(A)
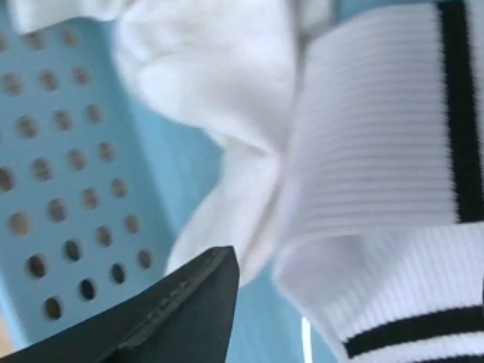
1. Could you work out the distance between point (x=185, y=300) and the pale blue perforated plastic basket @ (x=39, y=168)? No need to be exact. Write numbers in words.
one hundred thirty-one millimetres
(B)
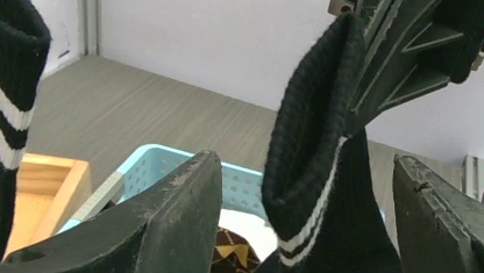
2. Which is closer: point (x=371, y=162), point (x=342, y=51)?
point (x=342, y=51)
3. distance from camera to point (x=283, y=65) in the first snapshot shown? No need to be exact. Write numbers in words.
two hundred twelve millimetres
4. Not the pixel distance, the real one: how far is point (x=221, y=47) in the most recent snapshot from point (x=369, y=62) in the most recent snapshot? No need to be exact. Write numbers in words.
seven hundred thirty-eight millimetres
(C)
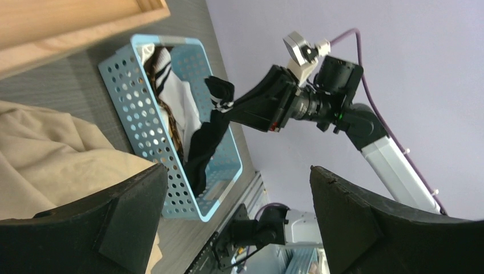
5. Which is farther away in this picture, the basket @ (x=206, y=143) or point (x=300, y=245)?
point (x=300, y=245)
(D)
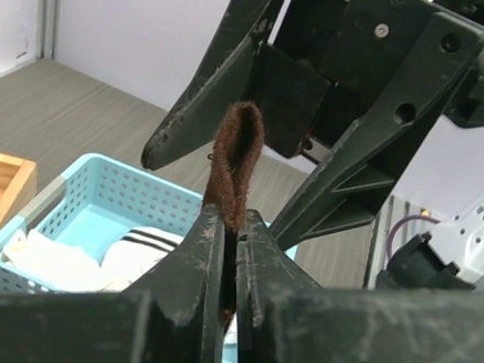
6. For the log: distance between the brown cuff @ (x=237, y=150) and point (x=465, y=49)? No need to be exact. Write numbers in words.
one hundred one millimetres
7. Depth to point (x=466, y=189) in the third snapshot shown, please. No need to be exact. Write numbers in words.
seven hundred millimetres
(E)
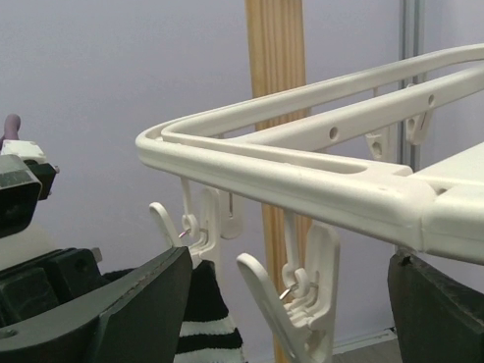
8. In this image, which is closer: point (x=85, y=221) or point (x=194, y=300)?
point (x=194, y=300)
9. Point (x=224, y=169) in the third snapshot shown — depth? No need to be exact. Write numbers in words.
five hundred sixty-four millimetres
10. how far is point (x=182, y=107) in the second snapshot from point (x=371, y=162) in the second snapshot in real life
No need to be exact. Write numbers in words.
three hundred twenty-four millimetres
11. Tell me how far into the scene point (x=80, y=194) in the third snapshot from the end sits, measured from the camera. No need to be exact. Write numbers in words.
two hundred thirty-nine millimetres
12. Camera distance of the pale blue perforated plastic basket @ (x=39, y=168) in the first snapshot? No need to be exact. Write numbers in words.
two hundred twenty-eight millimetres
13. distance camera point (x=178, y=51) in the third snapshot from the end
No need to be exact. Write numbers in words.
four hundred eighty-one millimetres
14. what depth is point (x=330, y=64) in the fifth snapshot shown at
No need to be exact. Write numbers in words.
six hundred eighty-two millimetres
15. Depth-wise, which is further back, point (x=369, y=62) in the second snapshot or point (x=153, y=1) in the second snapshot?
point (x=153, y=1) in the second snapshot
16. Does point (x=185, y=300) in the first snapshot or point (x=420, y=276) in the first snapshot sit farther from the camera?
point (x=420, y=276) in the first snapshot
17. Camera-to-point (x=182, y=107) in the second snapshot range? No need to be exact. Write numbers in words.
eight hundred fifty-seven millimetres
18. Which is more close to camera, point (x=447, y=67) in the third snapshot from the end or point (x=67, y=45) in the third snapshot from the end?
point (x=67, y=45) in the third snapshot from the end
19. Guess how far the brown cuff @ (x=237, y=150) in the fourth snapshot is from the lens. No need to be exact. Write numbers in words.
one hundred fifty-six millimetres
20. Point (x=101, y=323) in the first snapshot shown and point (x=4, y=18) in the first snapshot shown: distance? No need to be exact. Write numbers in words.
one hundred fifty-six millimetres
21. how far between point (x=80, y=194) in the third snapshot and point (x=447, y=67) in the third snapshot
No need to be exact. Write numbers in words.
eight hundred forty-five millimetres
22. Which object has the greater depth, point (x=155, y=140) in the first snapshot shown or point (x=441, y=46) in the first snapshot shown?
point (x=155, y=140) in the first snapshot shown
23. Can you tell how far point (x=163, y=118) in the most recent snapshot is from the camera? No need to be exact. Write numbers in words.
six hundred fifty-eight millimetres
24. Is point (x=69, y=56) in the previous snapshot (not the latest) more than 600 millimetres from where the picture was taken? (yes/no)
yes
